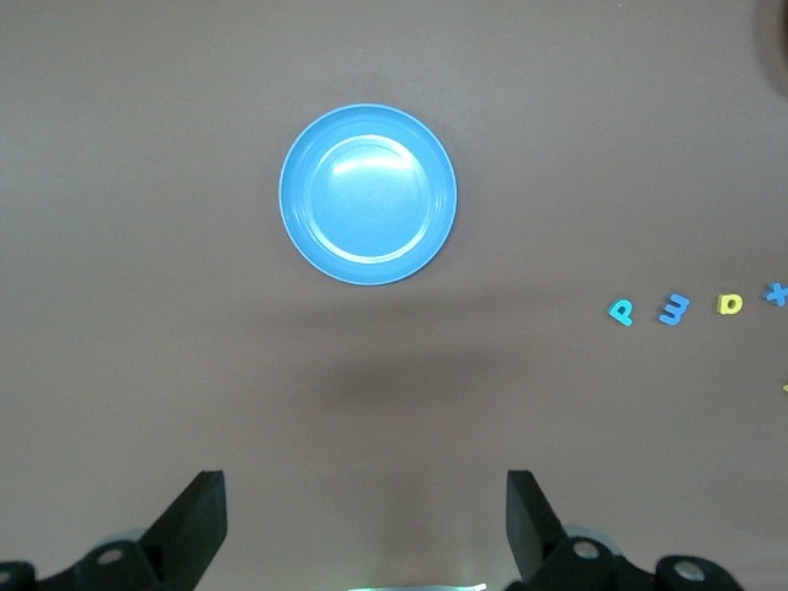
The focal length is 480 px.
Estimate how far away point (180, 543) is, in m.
0.118
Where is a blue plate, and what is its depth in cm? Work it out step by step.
Pixel: (367, 184)
Edges: (368, 105), (368, 285)
Apparent size = 285 - 105 = 180 px
True size ~ 19.6 cm
Distance = focal length * true size / apparent size = 480 * 19.6 / 180 = 52.3 cm
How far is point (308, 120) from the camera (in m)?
0.532
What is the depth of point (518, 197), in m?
0.548
